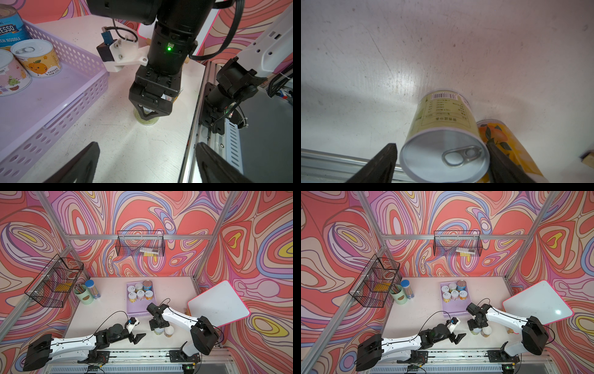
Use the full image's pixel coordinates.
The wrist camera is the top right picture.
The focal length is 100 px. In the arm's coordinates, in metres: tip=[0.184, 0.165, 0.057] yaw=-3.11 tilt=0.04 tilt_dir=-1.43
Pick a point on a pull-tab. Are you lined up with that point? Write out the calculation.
Pull-tab: at (461, 156)
Spot straight below the gripper: (443, 149)
Offset right in the image ≈ 0.013 m
Offset up in the image ≈ 0.010 m, ignoring height (the point only appears below the landing spot because of the viewpoint)
Image right, in the arm's axes = (cos(yaw), sin(yaw)) = (cos(-3.11), sin(-3.11)) = (-1.000, -0.032)
Image up, in the arm's axes = (-sin(yaw), cos(yaw)) = (0.032, -1.000)
Move = offset right · image right + offset up · image up = 0.013 · (-1.000, -0.032) + 0.010 · (0.032, -1.000) = (-0.013, -0.010) m
Target = tip + move = (0.184, 0.165) + (-0.013, -0.010) = (0.171, 0.155) m
Distance to move = √((-0.013)² + (-0.010)²) = 0.016 m
Lined up (within 0.02 m)? 0.016 < 0.02, so yes
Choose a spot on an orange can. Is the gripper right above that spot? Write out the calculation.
Orange can: at (507, 142)
Spot straight below the gripper: (443, 149)
Offset right in the image ≈ 0.070 m
Offset up in the image ≈ -0.008 m, ignoring height (the point only appears above the landing spot because of the viewpoint)
Image right, in the arm's axes = (cos(yaw), sin(yaw)) = (cos(-3.11), sin(-3.11)) = (-1.000, -0.032)
Image up, in the arm's axes = (-sin(yaw), cos(yaw)) = (0.032, -1.000)
Move = offset right · image right + offset up · image up = 0.070 · (-1.000, -0.032) + (-0.008) · (0.032, -1.000) = (-0.070, 0.006) m
Target = tip + move = (0.184, 0.165) + (-0.070, 0.006) = (0.114, 0.171) m
Distance to move = √((-0.070)² + 0.006²) = 0.070 m
Lined up (within 0.02 m)? 0.070 ≥ 0.02, so no
